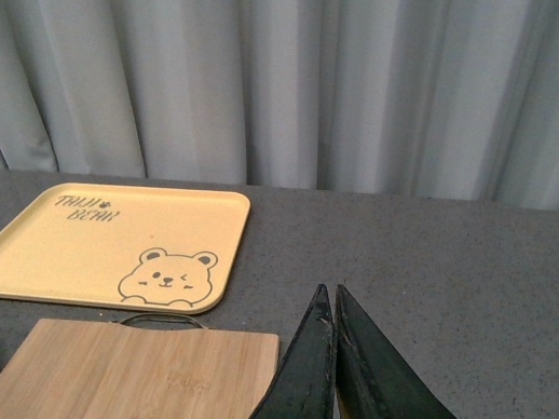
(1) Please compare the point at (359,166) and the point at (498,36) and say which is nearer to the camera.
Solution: The point at (498,36)
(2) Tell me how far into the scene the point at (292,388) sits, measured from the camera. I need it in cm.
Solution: About 6.8 centimeters
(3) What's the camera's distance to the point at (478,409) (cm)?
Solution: About 35.8 centimeters
